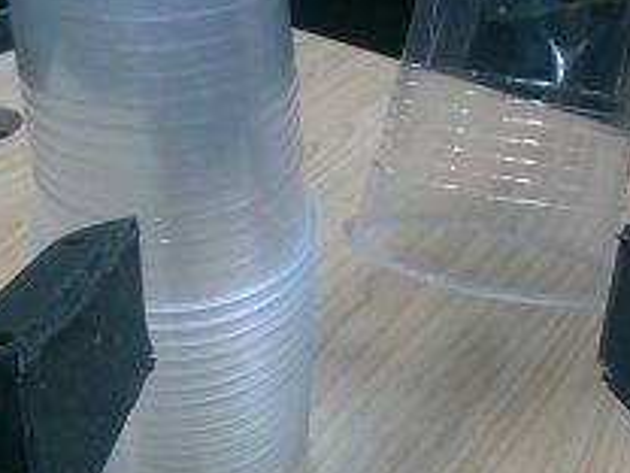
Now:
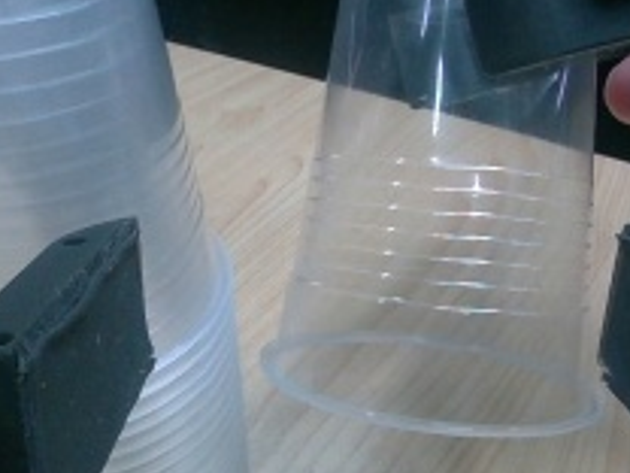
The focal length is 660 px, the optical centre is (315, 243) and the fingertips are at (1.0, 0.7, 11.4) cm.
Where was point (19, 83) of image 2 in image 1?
[160, 13]
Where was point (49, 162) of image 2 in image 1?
[177, 89]
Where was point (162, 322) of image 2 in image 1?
[254, 253]
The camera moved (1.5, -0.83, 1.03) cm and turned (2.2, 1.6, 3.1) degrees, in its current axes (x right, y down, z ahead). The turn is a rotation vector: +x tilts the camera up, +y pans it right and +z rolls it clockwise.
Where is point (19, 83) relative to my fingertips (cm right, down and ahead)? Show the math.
Match in image 1: (160, 13)
Lens distortion: small
Without the rotation = (160, 13) rotated by (-2.2, -1.6, -3.1) degrees = (131, 49)
Disparity in x = 131 - 19 = 112 px
Pixels from centre = 131 - 315 = -184 px
Depth = (focal length × move right - pixels from centre × move ahead) / disparity = (660 × 1.5 - (-184) × 1.03) / 112 = (990 - (-189.52)) / 112 = 1179.52 / 112 = 10.5 cm
Right of the camera = (x - centre x) × depth / focal length = (19 - 315) × 10.5 / 660 = -4.7 cm
Down from the camera = (y - centre y) × depth / focal length = (83 - 243) × 10.5 / 660 = -2.5 cm
Offset = (right, down, depth) - fingertips = (-4.7, -2.5, 10.5) - (1.0, 0.7, 11.4) = (-5.7, -3.2, -0.9) cm
Is that point where the fingertips would close? no
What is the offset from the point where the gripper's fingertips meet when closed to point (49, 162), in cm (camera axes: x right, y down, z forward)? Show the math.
Match in image 1: (177, 89)
Lens distortion: small
Without the rotation = (177, 89) rotated by (-2.2, -1.6, -3.1) degrees = (151, 123)
Disparity in x = 151 - 49 = 102 px
Pixels from centre = 151 - 315 = -164 px
Depth = (focal length × move right - pixels from centre × move ahead) / disparity = (660 × 1.5 - (-164) × 1.03) / 102 = (990 - (-168.92)) / 102 = 1158.92 / 102 = 11.4 cm
Right of the camera = (x - centre x) × depth / focal length = (49 - 315) × 11.4 / 660 = -4.6 cm
Down from the camera = (y - centre y) × depth / focal length = (162 - 243) × 11.4 / 660 = -1.4 cm
Offset = (right, down, depth) - fingertips = (-4.6, -1.4, 11.4) - (1.0, 0.7, 11.4) = (-5.6, -2.1, 0.0) cm
Is that point where the fingertips would close? no
